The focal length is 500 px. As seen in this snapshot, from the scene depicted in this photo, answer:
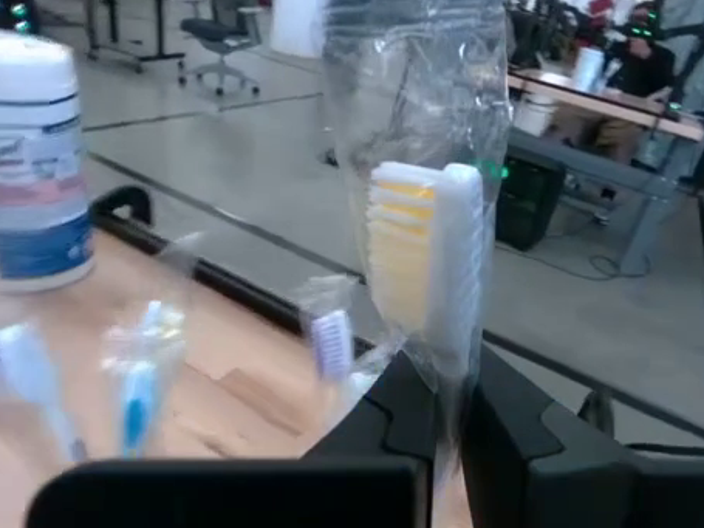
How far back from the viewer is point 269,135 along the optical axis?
13.055ft

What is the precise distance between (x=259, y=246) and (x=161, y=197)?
704 millimetres

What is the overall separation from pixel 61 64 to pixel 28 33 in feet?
17.19

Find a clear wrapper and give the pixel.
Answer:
(427,223)

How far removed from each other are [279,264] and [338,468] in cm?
237.3

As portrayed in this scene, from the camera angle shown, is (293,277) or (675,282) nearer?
(293,277)

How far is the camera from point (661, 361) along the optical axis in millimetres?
2072

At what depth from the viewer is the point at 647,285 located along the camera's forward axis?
2.68 metres

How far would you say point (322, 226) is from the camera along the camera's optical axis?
2.78m

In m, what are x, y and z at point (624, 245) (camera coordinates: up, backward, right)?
(0.122, -3.133, 1.779)

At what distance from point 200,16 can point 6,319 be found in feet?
17.92

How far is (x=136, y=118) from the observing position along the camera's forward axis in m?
3.82

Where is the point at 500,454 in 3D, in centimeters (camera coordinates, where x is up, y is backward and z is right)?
(-2.5, -6.5, 2.0)

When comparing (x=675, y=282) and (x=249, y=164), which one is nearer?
(x=675, y=282)

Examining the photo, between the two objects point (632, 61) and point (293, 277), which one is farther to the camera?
point (632, 61)

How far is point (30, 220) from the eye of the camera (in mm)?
469

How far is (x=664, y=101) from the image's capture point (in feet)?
8.73

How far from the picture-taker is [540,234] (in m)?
2.99
